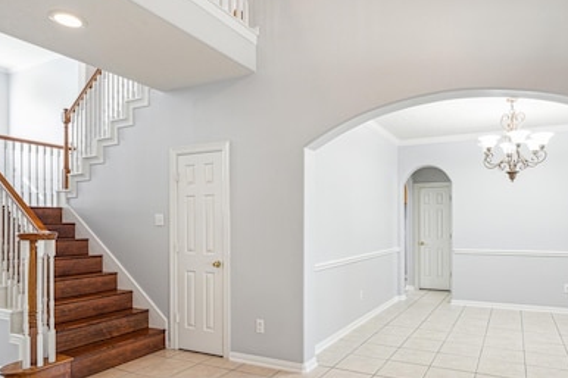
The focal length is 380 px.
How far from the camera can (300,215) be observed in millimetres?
3414

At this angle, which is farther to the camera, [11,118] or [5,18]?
[11,118]

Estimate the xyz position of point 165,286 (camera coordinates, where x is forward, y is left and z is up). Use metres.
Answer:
(4.29, 1.25, -1.09)

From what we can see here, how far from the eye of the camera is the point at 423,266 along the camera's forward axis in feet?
24.3

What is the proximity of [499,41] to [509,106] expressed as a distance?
230 cm

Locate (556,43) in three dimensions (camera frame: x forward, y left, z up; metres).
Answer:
(2.44, -1.87, 0.99)

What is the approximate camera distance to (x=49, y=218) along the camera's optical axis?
5.17 meters

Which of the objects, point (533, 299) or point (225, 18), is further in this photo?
point (533, 299)

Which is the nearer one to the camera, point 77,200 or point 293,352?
point 293,352

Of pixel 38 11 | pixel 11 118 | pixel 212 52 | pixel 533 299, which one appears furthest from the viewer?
pixel 11 118

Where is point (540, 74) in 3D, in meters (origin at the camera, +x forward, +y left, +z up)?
(2.47, -1.78, 0.79)

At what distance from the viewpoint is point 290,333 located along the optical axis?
3400 mm

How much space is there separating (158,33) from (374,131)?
3477mm

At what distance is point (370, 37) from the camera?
3190 mm

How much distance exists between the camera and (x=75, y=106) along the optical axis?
5.54 m

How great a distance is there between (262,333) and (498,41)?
3123mm

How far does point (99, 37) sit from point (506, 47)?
9.75 feet

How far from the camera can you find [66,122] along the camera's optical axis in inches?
216

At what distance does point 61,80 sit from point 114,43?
18.6 ft

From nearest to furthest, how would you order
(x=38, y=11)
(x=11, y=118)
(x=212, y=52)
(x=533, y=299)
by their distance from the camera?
(x=38, y=11)
(x=212, y=52)
(x=533, y=299)
(x=11, y=118)

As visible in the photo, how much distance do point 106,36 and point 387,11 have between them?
215 centimetres

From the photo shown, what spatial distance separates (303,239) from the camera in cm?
339

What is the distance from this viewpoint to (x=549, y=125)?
207 inches
